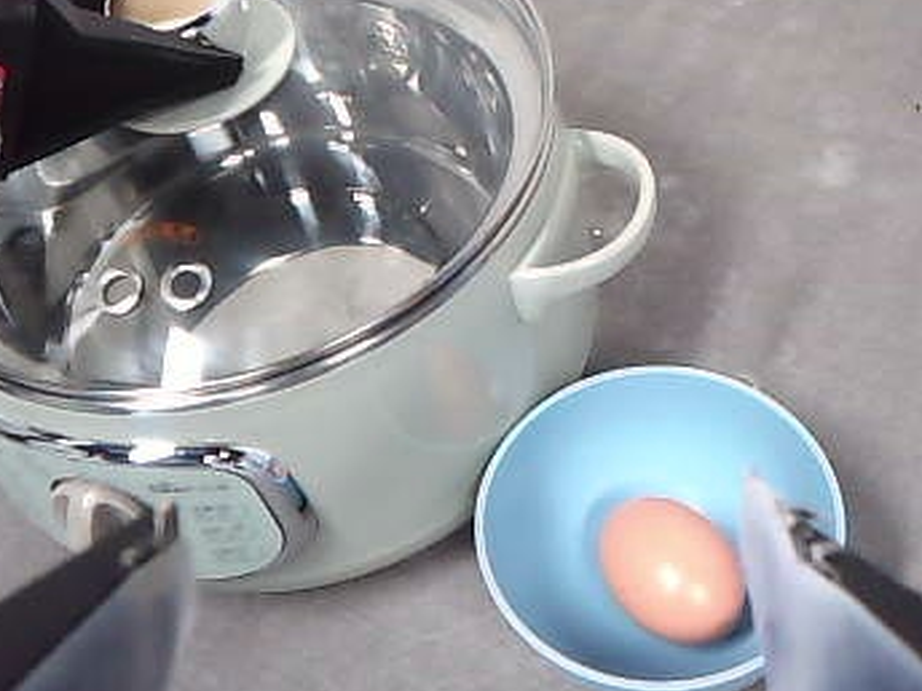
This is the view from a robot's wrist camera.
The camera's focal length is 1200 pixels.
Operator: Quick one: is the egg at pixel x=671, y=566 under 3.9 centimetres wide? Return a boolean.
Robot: False
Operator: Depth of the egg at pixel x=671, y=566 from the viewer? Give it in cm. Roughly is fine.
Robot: 40
